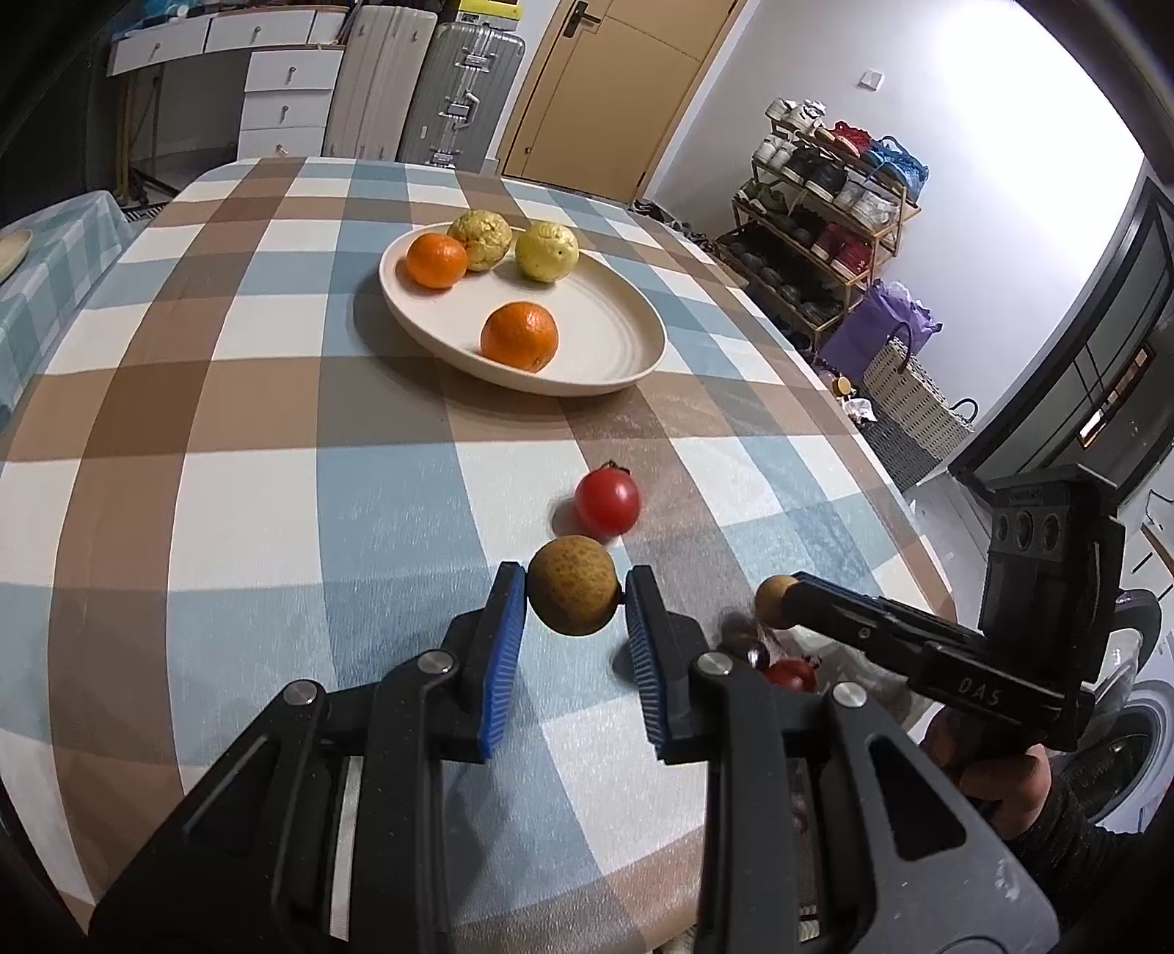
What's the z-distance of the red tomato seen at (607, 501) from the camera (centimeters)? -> 19 cm
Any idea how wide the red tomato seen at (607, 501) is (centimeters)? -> 3 cm
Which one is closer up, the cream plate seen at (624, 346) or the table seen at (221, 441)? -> the table
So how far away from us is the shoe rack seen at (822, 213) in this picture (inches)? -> 56 in
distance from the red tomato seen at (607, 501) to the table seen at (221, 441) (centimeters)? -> 18 cm
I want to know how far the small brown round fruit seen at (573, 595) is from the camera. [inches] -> 5 in
